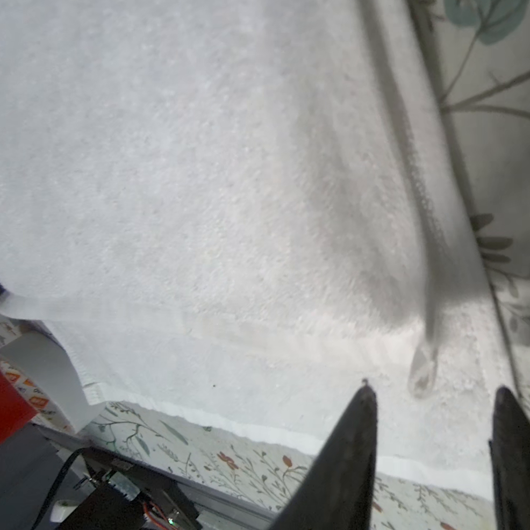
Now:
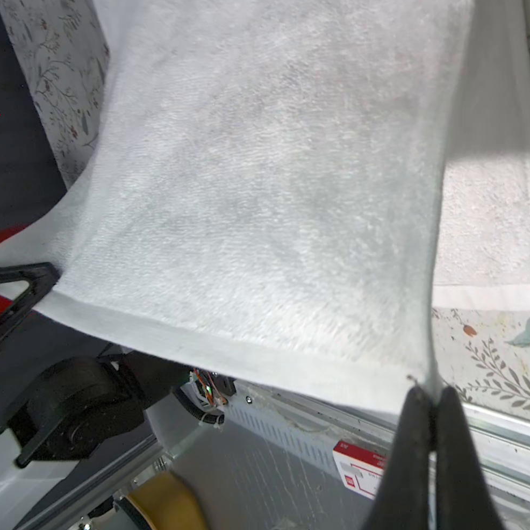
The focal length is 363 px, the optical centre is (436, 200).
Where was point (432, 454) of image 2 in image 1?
on the gripper
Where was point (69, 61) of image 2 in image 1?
out of view
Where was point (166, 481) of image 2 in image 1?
out of view
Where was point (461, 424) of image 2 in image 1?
on the gripper
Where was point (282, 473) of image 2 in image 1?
out of view
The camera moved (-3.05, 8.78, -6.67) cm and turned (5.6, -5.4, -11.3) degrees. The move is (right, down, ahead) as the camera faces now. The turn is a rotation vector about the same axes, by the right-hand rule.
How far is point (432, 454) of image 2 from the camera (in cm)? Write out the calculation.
Same point in image 1: it moves with the camera, so can't triangulate
Depth by eye ~ 7.3 cm
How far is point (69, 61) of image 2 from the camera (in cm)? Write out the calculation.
Same point in image 1: out of view, so can't triangulate
Depth by eye ~ 44.0 cm
